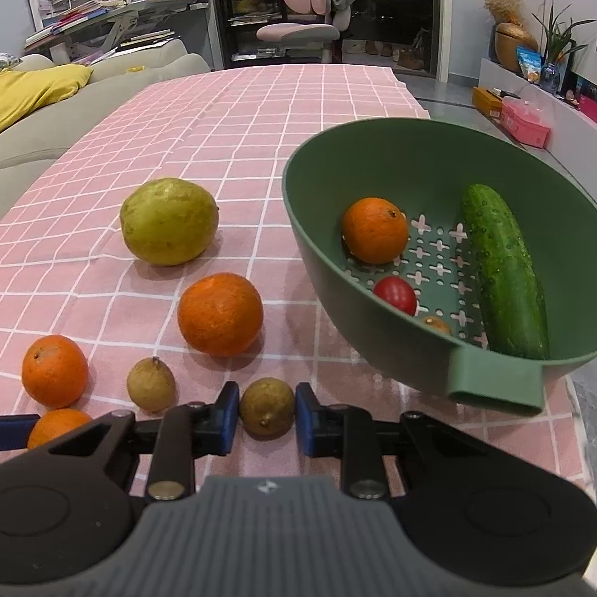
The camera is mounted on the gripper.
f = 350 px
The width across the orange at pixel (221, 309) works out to 4.4 centimetres.
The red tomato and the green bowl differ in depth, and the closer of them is the red tomato.
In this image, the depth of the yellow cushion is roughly 75.8 centimetres.
